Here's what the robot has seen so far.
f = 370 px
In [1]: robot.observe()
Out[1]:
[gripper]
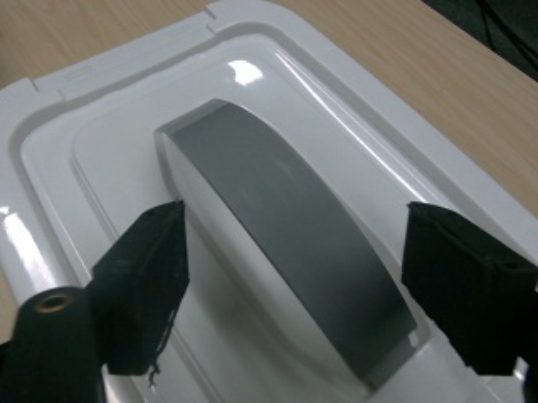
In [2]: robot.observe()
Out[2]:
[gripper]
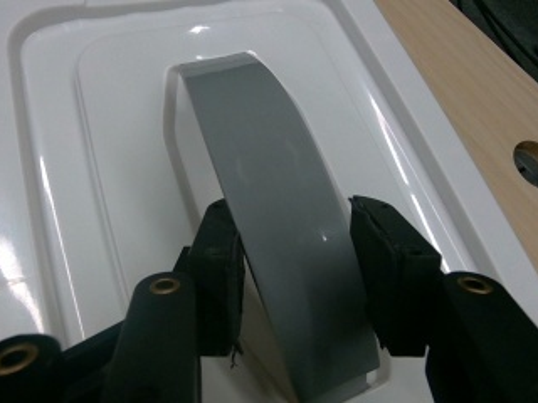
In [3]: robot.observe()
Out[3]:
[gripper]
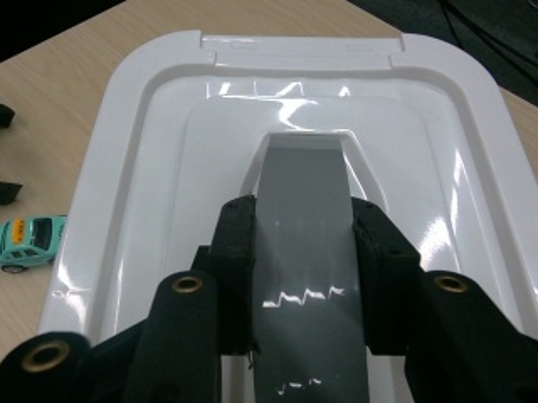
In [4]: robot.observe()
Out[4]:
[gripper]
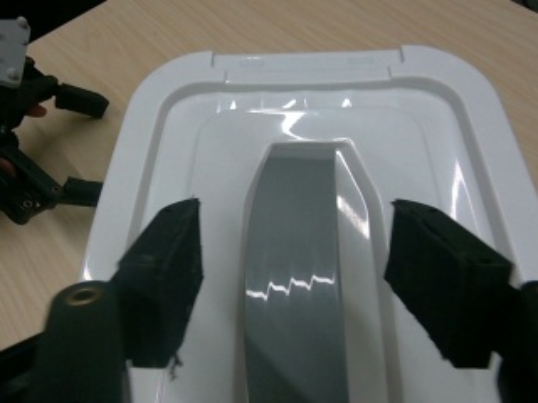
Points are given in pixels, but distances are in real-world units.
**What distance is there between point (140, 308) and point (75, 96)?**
11.8 in

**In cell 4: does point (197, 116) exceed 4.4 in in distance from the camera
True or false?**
true

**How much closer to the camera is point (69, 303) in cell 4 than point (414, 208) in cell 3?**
3.1 in

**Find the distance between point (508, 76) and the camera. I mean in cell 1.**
15.3 in

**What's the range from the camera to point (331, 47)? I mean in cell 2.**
13.2 in

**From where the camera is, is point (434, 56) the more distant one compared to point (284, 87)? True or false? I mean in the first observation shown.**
true

